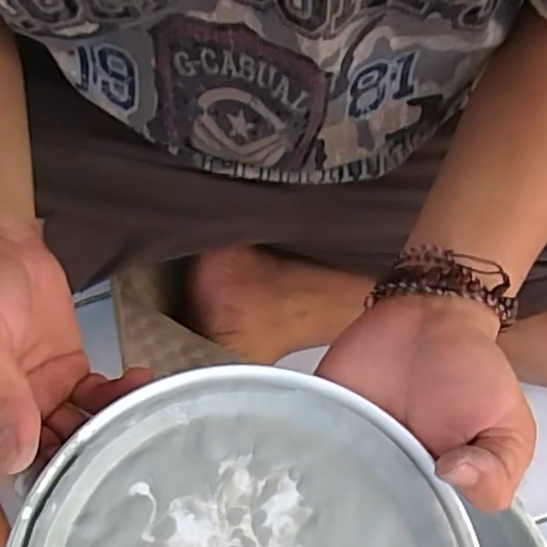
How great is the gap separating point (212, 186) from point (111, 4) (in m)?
0.136

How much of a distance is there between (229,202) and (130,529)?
23.7 centimetres

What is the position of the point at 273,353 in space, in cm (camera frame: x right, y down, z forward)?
(0.0, 6.3, 50.6)

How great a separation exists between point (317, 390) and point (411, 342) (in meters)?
0.045

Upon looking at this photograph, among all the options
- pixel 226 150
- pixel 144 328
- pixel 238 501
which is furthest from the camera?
pixel 144 328

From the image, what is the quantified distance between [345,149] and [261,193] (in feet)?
0.214

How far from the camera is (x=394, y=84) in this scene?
37.7 cm

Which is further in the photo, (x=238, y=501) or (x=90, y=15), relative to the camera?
(x=90, y=15)

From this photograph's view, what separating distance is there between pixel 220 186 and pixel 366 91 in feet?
0.360

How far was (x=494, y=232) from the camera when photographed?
0.315m

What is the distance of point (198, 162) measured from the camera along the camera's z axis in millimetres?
418

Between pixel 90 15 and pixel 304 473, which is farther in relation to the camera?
pixel 90 15

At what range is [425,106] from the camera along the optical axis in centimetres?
38.9

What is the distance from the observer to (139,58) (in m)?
0.373

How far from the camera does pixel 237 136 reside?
0.377 meters

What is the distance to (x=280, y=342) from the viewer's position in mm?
508

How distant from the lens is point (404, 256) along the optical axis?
1.053 feet

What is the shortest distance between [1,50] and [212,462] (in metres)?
0.268

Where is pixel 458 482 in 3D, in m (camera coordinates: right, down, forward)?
(0.072, 0.082, 0.252)

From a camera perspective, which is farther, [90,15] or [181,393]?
[90,15]

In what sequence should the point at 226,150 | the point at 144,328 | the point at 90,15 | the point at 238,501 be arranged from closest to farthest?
1. the point at 238,501
2. the point at 90,15
3. the point at 226,150
4. the point at 144,328

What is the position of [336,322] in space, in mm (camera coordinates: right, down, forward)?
(48, 39, 510)

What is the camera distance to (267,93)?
351 mm
